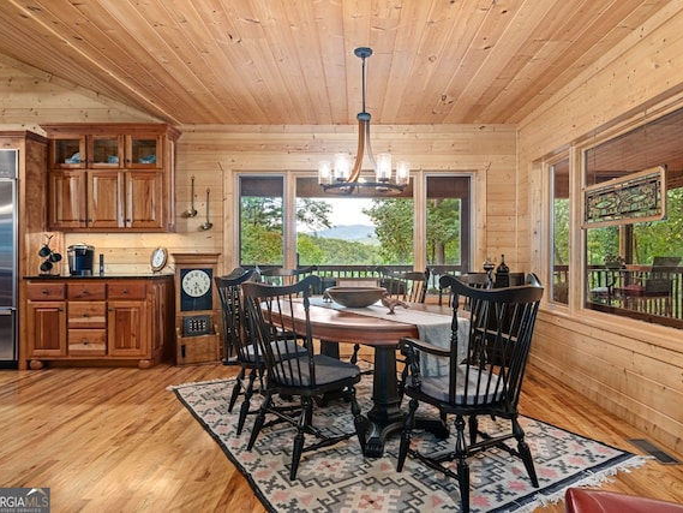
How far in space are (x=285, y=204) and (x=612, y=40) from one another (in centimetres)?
357

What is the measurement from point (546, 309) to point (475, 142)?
81.3 inches

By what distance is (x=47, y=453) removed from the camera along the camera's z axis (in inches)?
107

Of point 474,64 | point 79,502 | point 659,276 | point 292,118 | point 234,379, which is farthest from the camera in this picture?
point 292,118

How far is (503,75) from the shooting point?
3.77 m

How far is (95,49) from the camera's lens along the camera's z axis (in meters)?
3.55

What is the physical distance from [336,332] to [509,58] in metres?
2.50

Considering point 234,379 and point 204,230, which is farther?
point 204,230

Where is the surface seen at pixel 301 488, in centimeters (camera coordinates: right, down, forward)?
(-19, 112, 223)

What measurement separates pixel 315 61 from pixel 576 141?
7.61ft

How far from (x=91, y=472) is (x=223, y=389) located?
151 centimetres

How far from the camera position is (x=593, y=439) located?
2782 mm

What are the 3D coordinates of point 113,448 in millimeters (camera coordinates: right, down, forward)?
(-1352, 1141, 2769)

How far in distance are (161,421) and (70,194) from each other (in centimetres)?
306

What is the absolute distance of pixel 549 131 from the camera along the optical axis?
172 inches

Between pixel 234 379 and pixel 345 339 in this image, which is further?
pixel 234 379

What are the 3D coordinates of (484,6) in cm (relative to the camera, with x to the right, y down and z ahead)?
(86, -150, 272)

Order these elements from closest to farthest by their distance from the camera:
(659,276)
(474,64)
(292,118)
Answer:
(659,276), (474,64), (292,118)

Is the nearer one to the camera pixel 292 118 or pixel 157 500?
pixel 157 500

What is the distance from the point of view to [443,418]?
286cm

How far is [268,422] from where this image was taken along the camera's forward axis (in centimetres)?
306

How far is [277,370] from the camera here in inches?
95.8

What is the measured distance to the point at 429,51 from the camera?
3.35 meters
